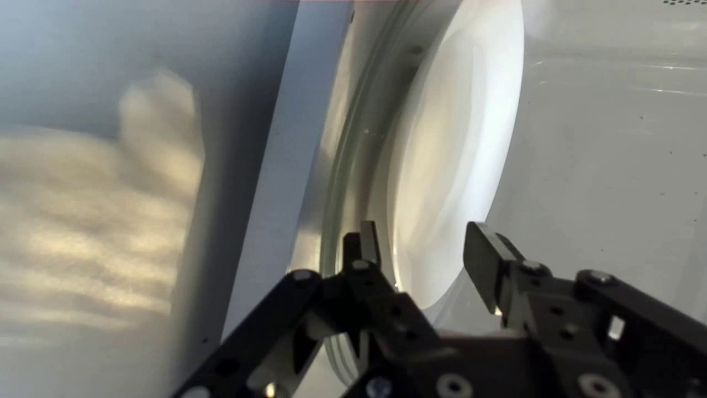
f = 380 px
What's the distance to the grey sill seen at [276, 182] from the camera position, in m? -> The depth is 0.158 m.
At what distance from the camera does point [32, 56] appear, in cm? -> Maybe 10.3 cm.
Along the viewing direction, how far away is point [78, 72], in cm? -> The camera is 11.2 cm from point [78, 72].
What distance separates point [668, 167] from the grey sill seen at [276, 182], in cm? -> Estimated: 31.9 cm.
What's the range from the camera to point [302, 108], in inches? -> It's roughly 6.0 in from the lens.
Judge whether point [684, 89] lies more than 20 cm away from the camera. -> Yes
